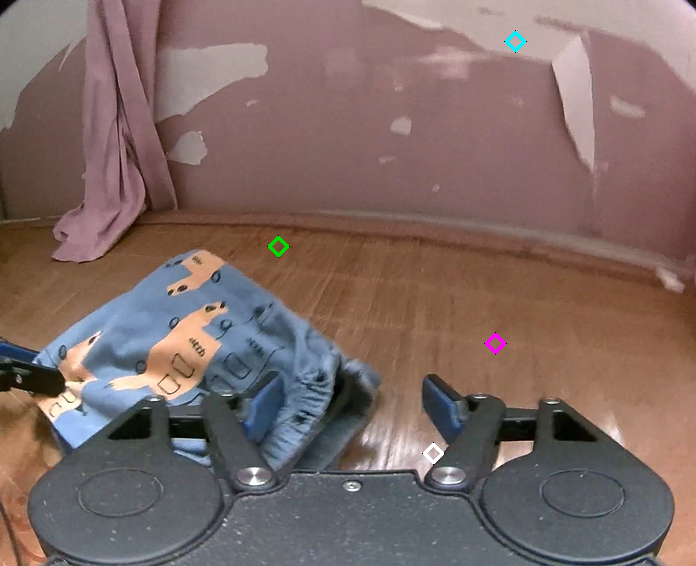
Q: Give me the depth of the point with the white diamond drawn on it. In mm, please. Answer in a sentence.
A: The point with the white diamond drawn on it is at a depth of 165 mm.
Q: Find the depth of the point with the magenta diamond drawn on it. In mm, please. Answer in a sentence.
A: The distance from the camera to the point with the magenta diamond drawn on it is 242 mm.
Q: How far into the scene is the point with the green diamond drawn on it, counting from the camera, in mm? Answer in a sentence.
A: The point with the green diamond drawn on it is at a depth of 385 mm.
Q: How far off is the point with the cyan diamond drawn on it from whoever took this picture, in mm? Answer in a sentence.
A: In this image, the depth of the point with the cyan diamond drawn on it is roughly 318 mm.
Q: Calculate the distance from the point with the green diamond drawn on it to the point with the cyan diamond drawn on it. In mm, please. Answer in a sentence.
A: Measured point to point, the point with the green diamond drawn on it and the point with the cyan diamond drawn on it are 423 mm apart.
